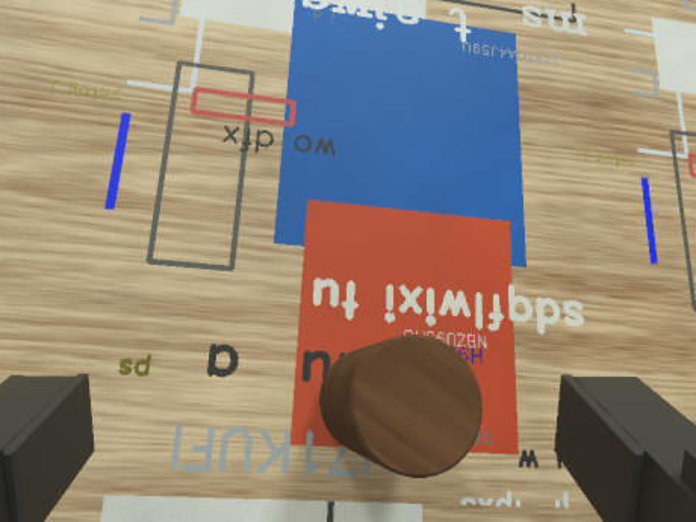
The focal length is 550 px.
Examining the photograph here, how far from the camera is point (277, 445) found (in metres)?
0.151

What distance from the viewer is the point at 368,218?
0.171m

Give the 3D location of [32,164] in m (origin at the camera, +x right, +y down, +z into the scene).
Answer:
(-0.090, -0.028, 0.154)

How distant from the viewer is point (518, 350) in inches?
6.72

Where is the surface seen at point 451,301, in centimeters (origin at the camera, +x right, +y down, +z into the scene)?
(3.1, 1.2, 17.0)

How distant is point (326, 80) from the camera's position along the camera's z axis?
0.586 feet

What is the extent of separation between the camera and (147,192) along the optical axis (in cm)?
15.9

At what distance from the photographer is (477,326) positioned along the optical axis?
17.0 centimetres

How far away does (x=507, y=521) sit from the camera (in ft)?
0.522

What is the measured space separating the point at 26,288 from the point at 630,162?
19.6cm

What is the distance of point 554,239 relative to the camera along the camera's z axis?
0.182 m
